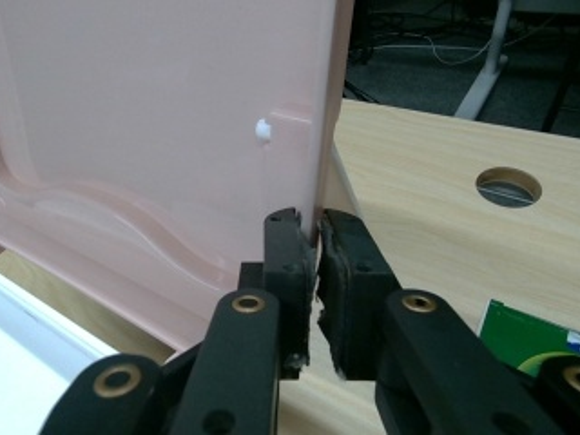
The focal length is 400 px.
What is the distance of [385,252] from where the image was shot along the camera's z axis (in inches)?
12.26

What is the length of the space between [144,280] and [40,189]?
8.8 centimetres

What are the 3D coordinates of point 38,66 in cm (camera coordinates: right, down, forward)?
(-11.9, -7.2, 18.1)

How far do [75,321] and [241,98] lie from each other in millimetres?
259

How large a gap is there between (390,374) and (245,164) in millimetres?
100

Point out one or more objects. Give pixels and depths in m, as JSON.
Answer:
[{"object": "lid", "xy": [116, 116], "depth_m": 0.177}, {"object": "green packet", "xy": [544, 341], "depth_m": 0.176}]

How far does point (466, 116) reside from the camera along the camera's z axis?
1.368 meters

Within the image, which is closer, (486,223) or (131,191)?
(131,191)

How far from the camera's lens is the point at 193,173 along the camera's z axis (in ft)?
0.559

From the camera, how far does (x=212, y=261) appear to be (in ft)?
0.609

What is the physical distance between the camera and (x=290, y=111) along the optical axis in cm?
12.3

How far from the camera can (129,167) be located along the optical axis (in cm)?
18.5

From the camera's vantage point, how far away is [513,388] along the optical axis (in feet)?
0.171

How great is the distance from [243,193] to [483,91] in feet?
5.040

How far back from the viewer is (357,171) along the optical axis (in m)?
0.378

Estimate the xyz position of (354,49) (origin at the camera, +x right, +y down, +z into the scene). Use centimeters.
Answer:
(29.3, -77.1, 181.6)

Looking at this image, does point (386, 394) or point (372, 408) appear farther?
point (372, 408)

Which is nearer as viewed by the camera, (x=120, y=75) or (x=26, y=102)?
(x=120, y=75)
